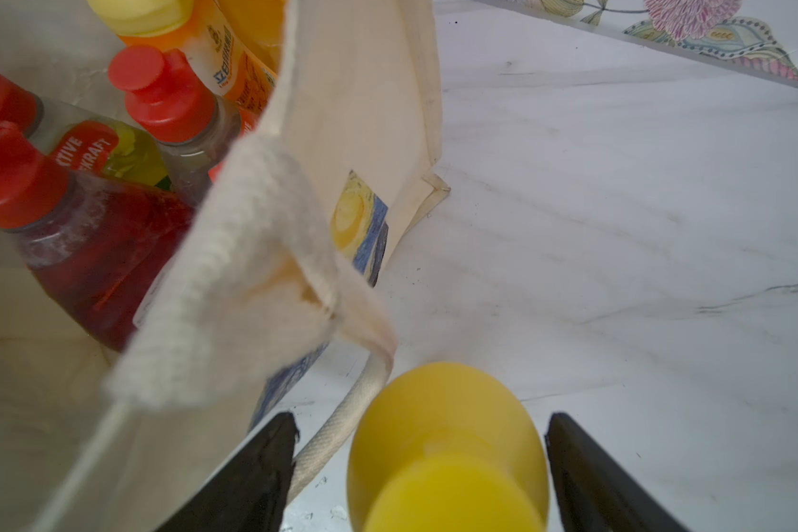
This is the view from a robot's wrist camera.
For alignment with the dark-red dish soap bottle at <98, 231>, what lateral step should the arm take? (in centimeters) Left by 14.3 centimeters.
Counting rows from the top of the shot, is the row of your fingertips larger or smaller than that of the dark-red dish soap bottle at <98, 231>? Larger.
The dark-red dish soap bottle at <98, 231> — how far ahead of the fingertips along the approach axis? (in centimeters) 6.6 centimeters.
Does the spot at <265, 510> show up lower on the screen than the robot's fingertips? Yes.
